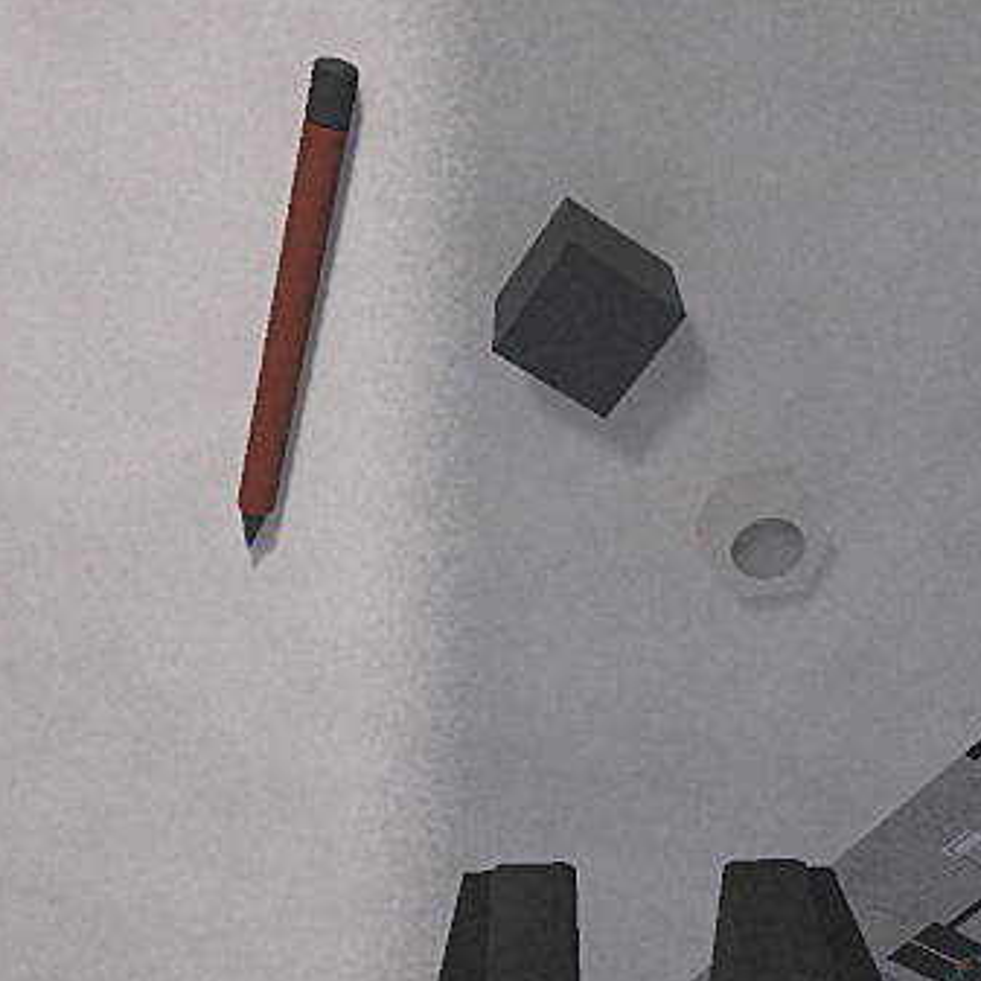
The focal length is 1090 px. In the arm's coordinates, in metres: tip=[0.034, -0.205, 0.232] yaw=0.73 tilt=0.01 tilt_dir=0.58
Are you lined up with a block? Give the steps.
Block: at (586, 310)
Spot straight below the gripper: (577, 291)
Gap right in the picture ≈ 0.002 m
Gap up in the picture ≈ -0.005 m
Picture right, in the arm's axes = (cos(yaw), sin(yaw)) = (cos(0.73), sin(0.73)) = (0.745, 0.667)
Picture up, in the arm's axes = (-sin(yaw), cos(yaw)) = (-0.667, 0.745)
Move = gap right * picture right + gap up * picture up = 0.002 * (0.745, 0.667) + (-0.005) * (-0.667, 0.745) = (0.005, -0.002) m
New position = tip + move = (0.034, -0.205) + (0.005, -0.002) = (0.039, -0.207) m
Distance to move = sqrt(0.005^2 + (-0.002)^2) = 0.005 m
Lined up (within 0.02 m)? 0.005 < 0.02, so yes
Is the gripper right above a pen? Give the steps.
Pen: at (295, 283)
Spot straight below the gripper: (577, 291)
Gap right in the picture ≈ -0.068 m
Gap up in the picture ≈ -0.007 m
Picture right, in the arm's axes = (cos(yaw), sin(yaw)) = (cos(0.73), sin(0.73)) = (0.745, 0.667)
Picture up, in the arm's axes = (-sin(yaw), cos(yaw)) = (-0.667, 0.745)
Move = gap right * picture right + gap up * picture up = -0.068 * (0.745, 0.667) + (-0.007) * (-0.667, 0.745) = (-0.046, -0.051) m
New position = tip + move = (0.034, -0.205) + (-0.046, -0.051) = (-0.012, -0.256) m
Distance to move = sqrt((-0.046)^2 + (-0.051)^2) = 0.069 m
Lined up (within 0.02 m)? 0.069 >= 0.02, so no
